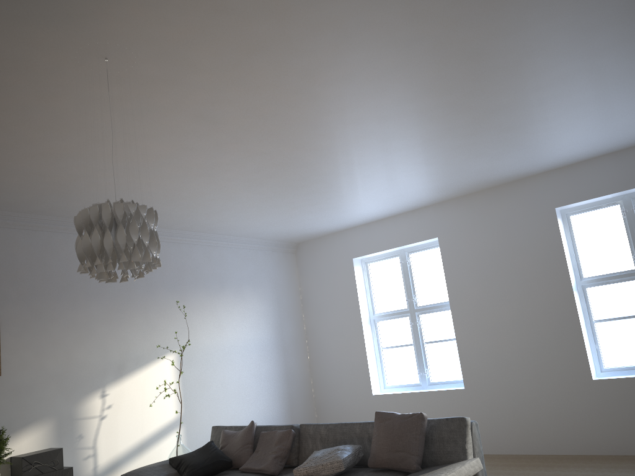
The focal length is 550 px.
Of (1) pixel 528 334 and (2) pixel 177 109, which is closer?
(2) pixel 177 109

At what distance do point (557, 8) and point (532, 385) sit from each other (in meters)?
4.02

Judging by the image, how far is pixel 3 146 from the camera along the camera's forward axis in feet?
11.1

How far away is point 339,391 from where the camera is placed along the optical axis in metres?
7.04

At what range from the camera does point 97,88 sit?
112 inches

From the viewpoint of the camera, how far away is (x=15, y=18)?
7.33 feet

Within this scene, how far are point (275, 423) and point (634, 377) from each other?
153 inches

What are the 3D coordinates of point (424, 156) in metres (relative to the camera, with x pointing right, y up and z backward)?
(0.90, 0.76, -4.64)

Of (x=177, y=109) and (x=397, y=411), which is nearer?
(x=177, y=109)

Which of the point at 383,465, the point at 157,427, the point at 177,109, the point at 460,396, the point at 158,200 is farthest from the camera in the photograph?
the point at 460,396

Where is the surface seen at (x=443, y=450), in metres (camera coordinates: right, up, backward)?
(0.84, -1.37, -3.68)

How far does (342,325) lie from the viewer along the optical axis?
7.08m

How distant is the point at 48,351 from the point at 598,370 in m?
5.13

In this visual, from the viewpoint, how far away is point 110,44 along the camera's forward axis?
250 cm

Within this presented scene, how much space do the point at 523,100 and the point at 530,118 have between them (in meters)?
0.38

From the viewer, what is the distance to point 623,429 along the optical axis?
5076 millimetres

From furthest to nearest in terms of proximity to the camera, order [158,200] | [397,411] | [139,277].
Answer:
[397,411] → [158,200] → [139,277]

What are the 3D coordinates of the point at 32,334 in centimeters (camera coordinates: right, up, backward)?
(-240, -74, -464)

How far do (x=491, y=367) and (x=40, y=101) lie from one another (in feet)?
16.1

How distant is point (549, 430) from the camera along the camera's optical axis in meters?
5.47

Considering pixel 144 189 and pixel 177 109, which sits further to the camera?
pixel 144 189

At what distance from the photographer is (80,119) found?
3168 millimetres

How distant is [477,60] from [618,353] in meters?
3.70
